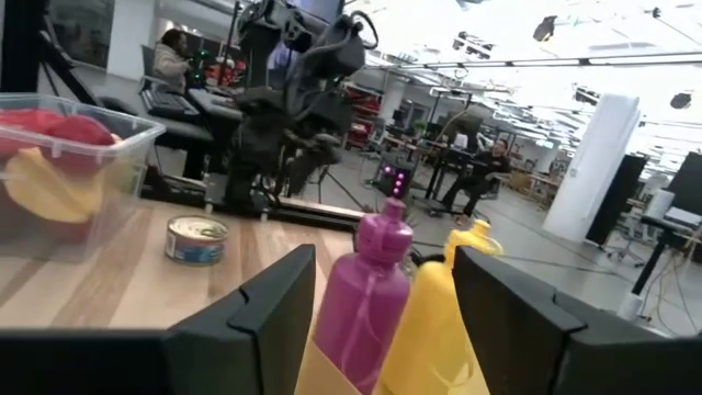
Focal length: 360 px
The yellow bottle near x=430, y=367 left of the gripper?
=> no
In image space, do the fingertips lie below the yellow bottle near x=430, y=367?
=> no
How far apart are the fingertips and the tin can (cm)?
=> 45.0
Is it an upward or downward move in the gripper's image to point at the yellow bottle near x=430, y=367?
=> down
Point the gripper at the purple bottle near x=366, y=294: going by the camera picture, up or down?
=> down
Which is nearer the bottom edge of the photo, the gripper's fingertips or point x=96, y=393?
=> point x=96, y=393
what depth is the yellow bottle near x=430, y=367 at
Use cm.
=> 33.9
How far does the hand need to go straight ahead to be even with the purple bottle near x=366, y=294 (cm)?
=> 14.7
